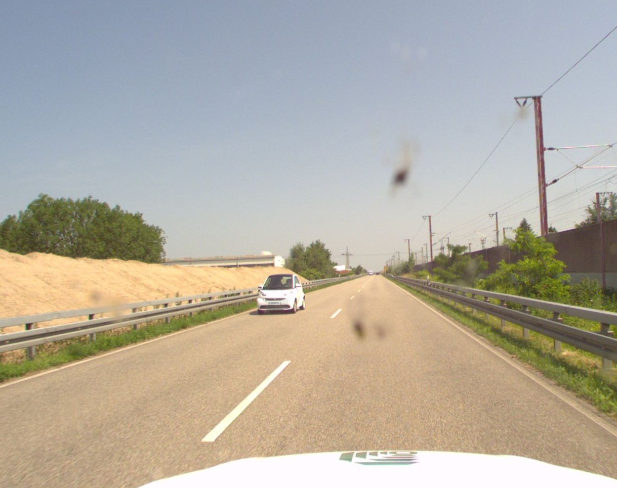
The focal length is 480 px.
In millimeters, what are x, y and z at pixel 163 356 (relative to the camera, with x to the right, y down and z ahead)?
(-2745, 2176, 9708)

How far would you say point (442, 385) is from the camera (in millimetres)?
6153

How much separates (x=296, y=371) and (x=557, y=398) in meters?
3.81

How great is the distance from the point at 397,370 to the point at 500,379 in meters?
1.56

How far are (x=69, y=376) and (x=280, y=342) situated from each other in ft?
13.2

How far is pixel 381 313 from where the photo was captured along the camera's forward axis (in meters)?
17.4

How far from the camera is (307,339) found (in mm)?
10837

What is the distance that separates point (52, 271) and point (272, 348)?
11.6 metres

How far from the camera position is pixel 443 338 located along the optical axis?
34.3 ft

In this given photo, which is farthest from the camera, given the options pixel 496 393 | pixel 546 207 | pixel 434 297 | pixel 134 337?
pixel 546 207

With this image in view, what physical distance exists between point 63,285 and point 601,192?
78978mm

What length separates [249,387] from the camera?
6.62m

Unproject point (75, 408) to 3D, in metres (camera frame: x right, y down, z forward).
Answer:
(-2.67, 1.91, 5.94)

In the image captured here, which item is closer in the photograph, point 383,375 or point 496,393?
point 496,393

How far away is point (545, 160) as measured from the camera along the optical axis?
27.2 metres

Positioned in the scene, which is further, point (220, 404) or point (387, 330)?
point (387, 330)

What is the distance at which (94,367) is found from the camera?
8811mm

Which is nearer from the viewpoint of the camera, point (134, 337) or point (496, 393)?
point (496, 393)

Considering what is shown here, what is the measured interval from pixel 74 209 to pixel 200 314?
1225 inches

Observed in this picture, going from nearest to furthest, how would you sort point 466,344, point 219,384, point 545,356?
point 219,384
point 545,356
point 466,344

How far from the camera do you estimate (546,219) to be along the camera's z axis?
27083mm

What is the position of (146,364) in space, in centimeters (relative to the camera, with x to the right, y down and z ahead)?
(-279, 212, 886)

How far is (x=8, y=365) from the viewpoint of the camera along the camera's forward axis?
8.15 metres
